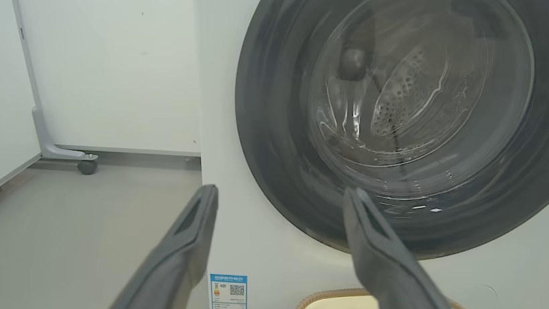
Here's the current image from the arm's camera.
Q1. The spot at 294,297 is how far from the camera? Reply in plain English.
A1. The z-distance from the camera to the spot at 294,297 is 22.7 in.

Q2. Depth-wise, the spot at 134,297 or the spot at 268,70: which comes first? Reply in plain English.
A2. Of the spot at 134,297 and the spot at 268,70, the lower depth value goes to the spot at 134,297.

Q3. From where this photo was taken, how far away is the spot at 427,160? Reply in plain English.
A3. The depth at the spot at 427,160 is 19.8 in.

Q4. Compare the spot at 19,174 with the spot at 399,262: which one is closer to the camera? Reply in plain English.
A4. In the depth comparison of the spot at 19,174 and the spot at 399,262, the closer one is the spot at 399,262.

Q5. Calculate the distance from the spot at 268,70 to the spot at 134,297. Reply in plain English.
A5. Going straight from the spot at 268,70 to the spot at 134,297 covers 13.7 in.

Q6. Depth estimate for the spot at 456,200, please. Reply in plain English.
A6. The distance from the camera to the spot at 456,200 is 18.4 in.

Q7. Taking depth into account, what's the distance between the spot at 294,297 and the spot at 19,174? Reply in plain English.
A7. distance from the spot at 294,297 to the spot at 19,174 is roughly 41.4 in

